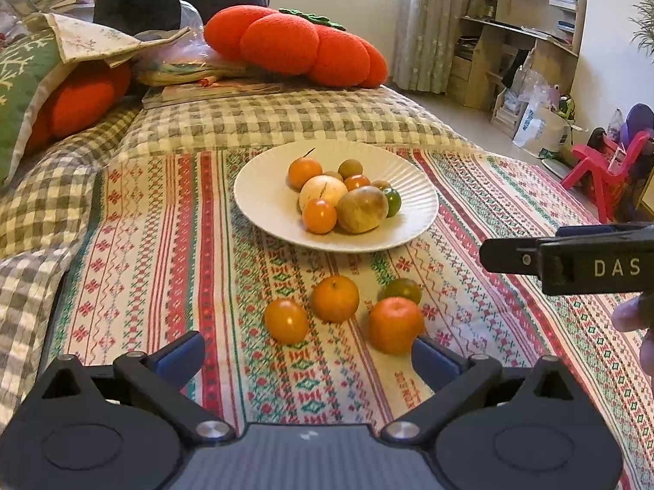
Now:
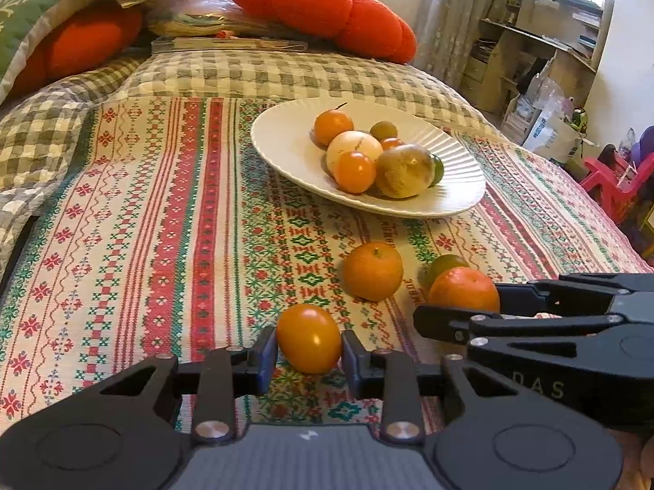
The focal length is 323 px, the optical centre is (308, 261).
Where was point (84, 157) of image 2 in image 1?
[98, 214]
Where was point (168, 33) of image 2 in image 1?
[156, 83]
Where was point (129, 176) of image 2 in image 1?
[139, 231]
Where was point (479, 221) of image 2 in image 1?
[440, 239]
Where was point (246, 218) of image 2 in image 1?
[236, 262]
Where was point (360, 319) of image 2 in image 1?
[327, 337]
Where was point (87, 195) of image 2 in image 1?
[106, 250]
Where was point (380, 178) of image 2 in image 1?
[340, 219]
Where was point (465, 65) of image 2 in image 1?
[450, 65]
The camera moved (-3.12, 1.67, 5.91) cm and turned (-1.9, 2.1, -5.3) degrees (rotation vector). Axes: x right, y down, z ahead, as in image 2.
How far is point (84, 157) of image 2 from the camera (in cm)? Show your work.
Match in image 1: (98, 214)
Lens distortion: too large to triangulate
Depth by eye: about 27.6 cm
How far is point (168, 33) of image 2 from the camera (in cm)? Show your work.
Match in image 1: (156, 83)
Lens distortion: too large to triangulate
Depth by eye: about 43.5 cm
